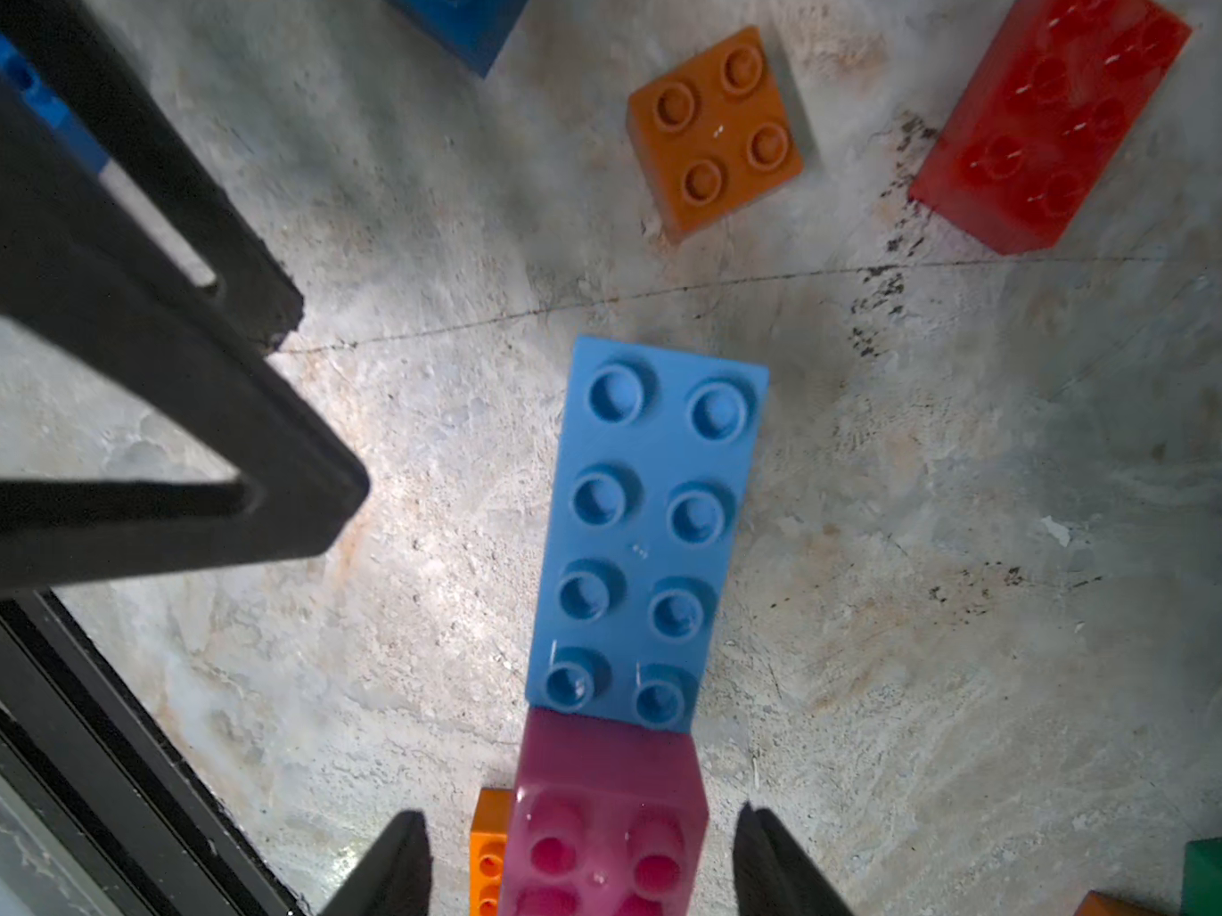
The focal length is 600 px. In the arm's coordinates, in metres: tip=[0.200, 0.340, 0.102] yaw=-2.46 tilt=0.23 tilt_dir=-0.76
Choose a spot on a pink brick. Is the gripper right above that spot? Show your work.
Pink brick: pixel (604, 852)
Where the gripper would land: (568, 835)
Offset right in the image ≈ 0.007 m
Offset up in the image ≈ -0.004 m
Image right, in the arm's axes = (cos(yaw), sin(yaw)) = (cos(-2.46), sin(-2.46)) = (-0.777, -0.630)
Image up, in the arm's axes = (-sin(yaw), cos(yaw)) = (0.630, -0.777)
Move = offset right × image right + offset up × image up = 0.007 × (-0.777, -0.630) + (-0.004) × (0.630, -0.777) = (-0.008, -0.001) m
Goal = tip + move = (0.200, 0.340) + (-0.008, -0.001) = (0.192, 0.339) m
Distance to move = √((-0.008)² + (-0.001)²) = 0.008 m
Lined up (within 0.02 m)? 0.008 < 0.02, so yes
